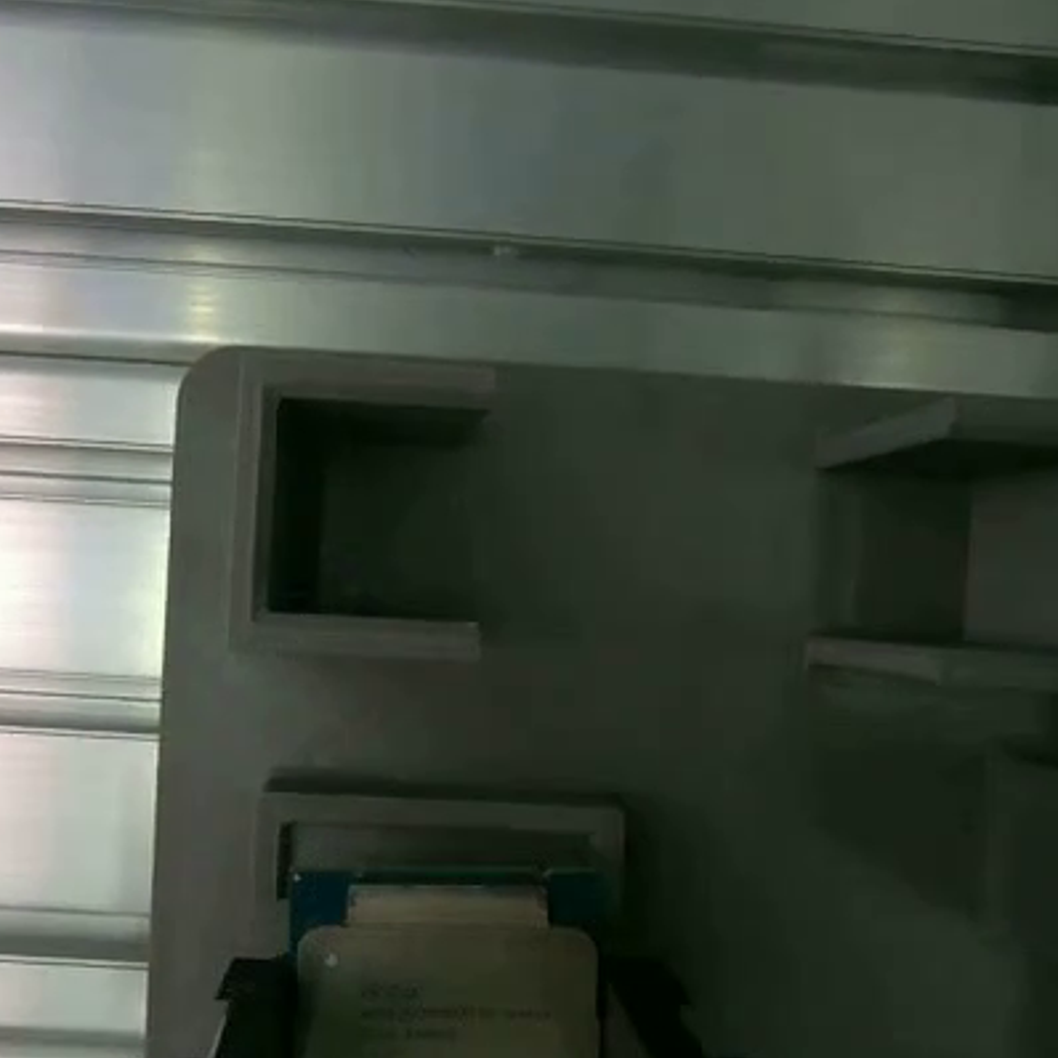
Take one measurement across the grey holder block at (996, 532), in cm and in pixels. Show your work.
Actual size ≈ 3.8 cm
Opposite edges: (988, 684), (1004, 403)
Size in pixels = √((1004 - 988)² + (684 - 403)²) = 281 px
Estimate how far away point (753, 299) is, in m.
0.18
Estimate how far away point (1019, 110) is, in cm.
18.0
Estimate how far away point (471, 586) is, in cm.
17.4
